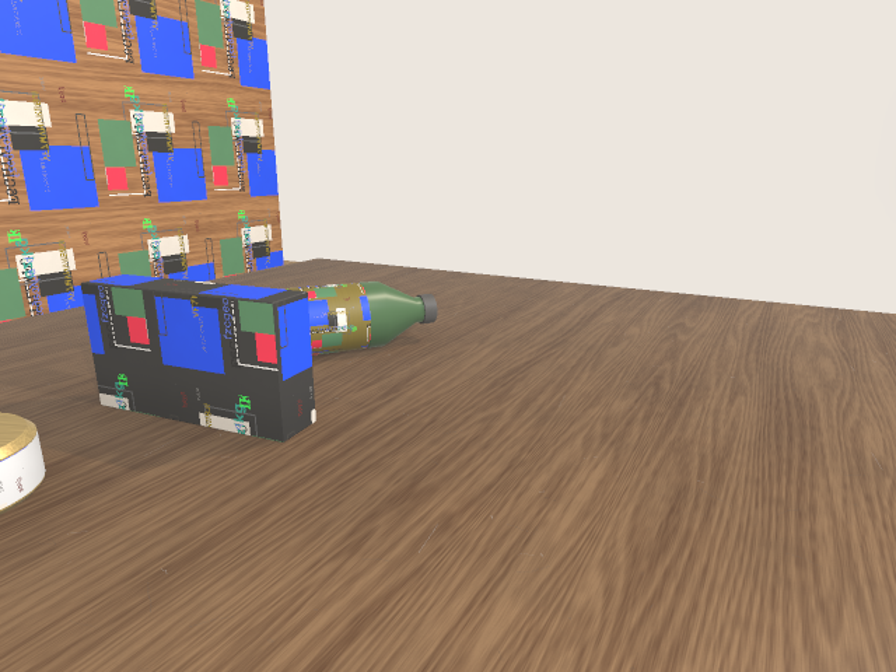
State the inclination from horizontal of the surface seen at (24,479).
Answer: About 90 degrees
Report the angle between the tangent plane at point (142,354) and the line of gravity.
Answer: About 0 degrees
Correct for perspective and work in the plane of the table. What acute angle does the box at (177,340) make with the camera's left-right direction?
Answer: About 22 degrees
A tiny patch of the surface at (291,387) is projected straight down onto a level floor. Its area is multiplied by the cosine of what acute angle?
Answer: About 90 degrees
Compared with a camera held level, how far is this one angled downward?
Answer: About 16 degrees
